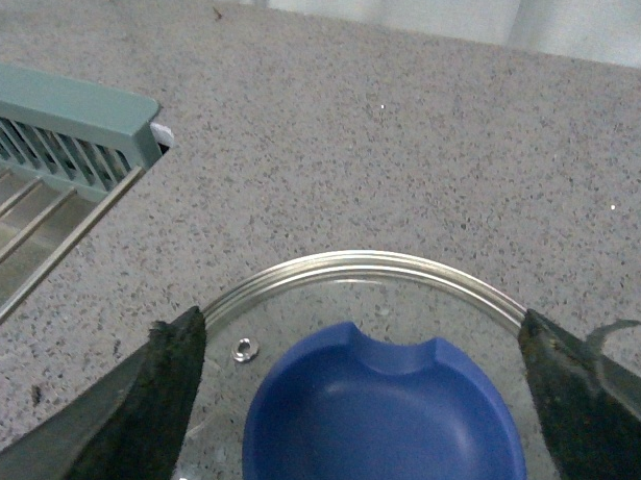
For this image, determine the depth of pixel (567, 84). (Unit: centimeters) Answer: 27.8
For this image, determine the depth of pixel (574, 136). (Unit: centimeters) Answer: 24.0
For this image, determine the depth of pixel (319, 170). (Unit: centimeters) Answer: 22.4
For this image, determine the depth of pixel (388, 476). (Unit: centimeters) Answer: 8.8
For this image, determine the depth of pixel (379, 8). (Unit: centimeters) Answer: 32.8
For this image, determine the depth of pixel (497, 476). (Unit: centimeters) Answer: 8.0
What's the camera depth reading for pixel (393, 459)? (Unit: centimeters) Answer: 8.9
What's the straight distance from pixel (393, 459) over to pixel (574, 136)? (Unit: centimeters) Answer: 22.8
